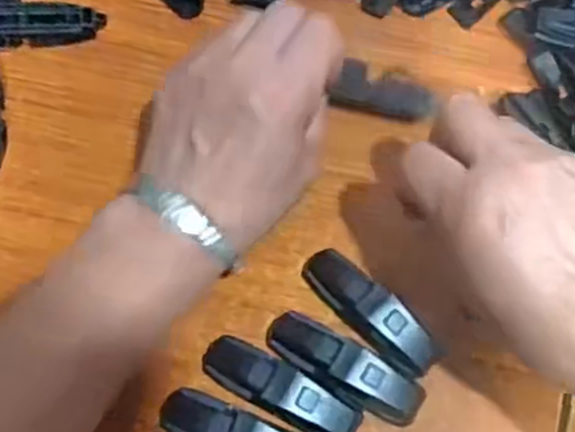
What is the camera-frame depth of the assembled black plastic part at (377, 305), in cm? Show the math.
Edges: (308, 258), (433, 364)
Real size parallel to the image plane ≈ 7.6 cm
Size in the image = sqrt((433 - 308)^2 + (364 - 258)^2) = 164 px
Focal length ≈ 790 px
Depth = focal length * real size / size in the image = 790 * 7.6 / 164 = 36.6 cm
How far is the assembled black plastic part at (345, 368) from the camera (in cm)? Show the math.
Edges: (273, 320), (419, 411)
Real size parallel to the image plane ≈ 7.7 cm
Size in the image = sqrt((419 - 273)^2 + (411 - 320)^2) = 172 px
Depth = focal length * real size / size in the image = 790 * 7.7 / 172 = 35.4 cm
